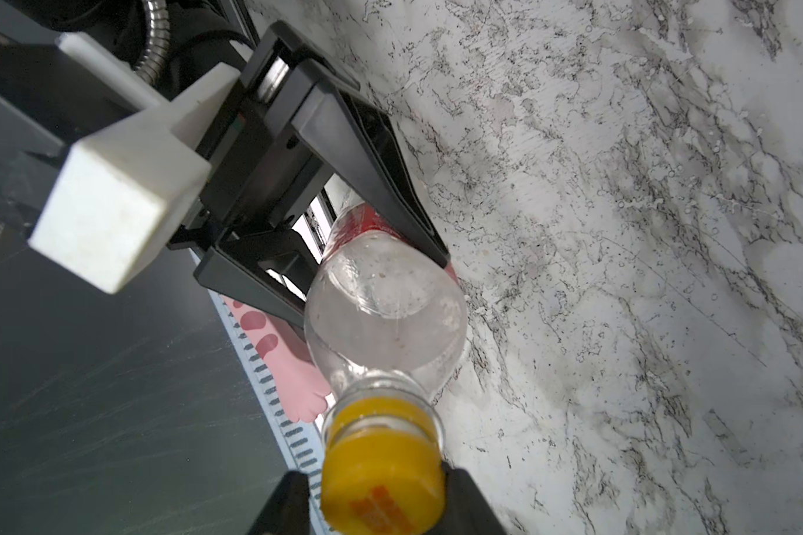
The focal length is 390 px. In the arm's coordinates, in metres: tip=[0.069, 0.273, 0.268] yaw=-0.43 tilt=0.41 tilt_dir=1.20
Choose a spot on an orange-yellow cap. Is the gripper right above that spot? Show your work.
Orange-yellow cap: pixel (381, 472)
Spot straight below the gripper: (383, 497)
Gap right in the picture ≈ 0.000 m
Gap up in the picture ≈ 0.014 m
Picture right, in the arm's axes = (cos(yaw), sin(yaw)) = (cos(-0.43), sin(-0.43)) = (0.909, -0.417)
Picture up, in the arm's axes = (-sin(yaw), cos(yaw)) = (0.417, 0.909)
Move = gap right · picture right + gap up · picture up = 0.000 · (0.909, -0.417) + 0.014 · (0.417, 0.909) = (0.006, 0.013) m
Goal = tip + move = (0.069, 0.273) + (0.006, 0.013) = (0.075, 0.286) m
Length of the move = √(0.006² + 0.013²) = 0.014 m
Lined up (within 0.02 m)? 0.014 < 0.02, so yes
